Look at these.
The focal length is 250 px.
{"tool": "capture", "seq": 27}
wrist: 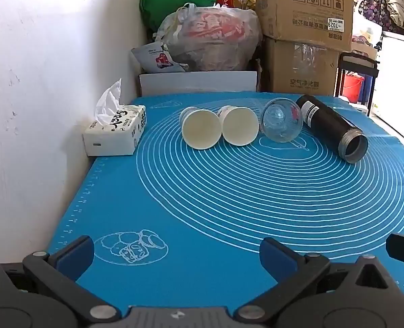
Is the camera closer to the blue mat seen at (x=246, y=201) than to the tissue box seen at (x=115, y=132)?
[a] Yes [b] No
a
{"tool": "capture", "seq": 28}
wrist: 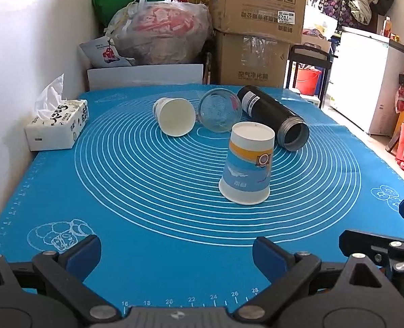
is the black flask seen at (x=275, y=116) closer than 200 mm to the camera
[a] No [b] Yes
a
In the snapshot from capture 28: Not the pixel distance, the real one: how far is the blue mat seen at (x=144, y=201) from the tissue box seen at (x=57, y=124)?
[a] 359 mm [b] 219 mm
b
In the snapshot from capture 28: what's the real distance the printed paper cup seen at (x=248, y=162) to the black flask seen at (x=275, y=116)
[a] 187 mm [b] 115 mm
a
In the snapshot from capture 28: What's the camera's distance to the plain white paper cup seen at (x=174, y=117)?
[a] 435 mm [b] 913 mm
a
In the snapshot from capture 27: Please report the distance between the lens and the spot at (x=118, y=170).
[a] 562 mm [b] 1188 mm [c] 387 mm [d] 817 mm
c
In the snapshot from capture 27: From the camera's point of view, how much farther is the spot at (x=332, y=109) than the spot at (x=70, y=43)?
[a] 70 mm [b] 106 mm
b
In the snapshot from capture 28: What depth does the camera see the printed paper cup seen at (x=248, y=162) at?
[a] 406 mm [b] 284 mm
b
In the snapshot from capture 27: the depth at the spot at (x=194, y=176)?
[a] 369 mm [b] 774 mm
a
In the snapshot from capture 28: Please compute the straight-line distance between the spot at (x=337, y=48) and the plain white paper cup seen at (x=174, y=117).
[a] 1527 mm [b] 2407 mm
b
